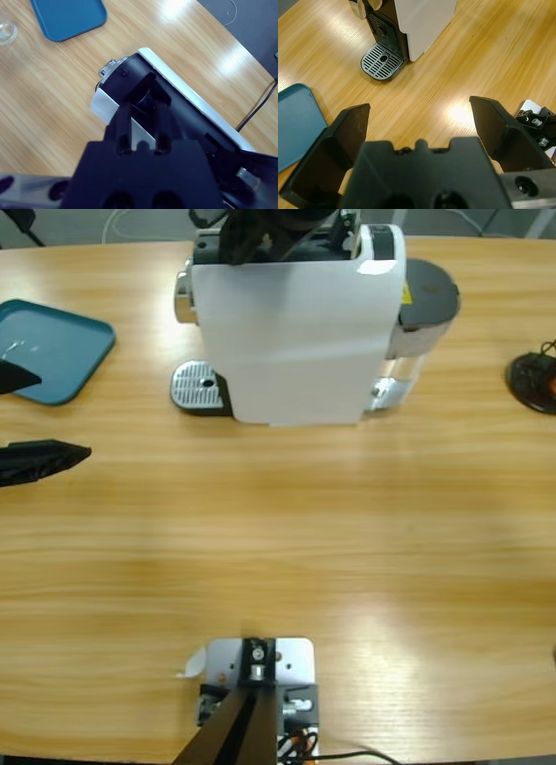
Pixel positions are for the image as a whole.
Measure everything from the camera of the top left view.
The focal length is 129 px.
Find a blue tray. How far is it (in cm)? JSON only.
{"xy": [69, 17], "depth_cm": 33.3}
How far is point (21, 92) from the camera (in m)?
0.309
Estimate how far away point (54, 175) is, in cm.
30.2
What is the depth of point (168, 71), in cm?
13.2
